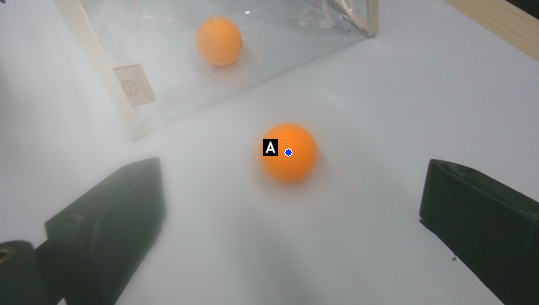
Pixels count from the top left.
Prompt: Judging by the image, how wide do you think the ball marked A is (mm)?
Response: 38

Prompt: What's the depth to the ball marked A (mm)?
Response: 177

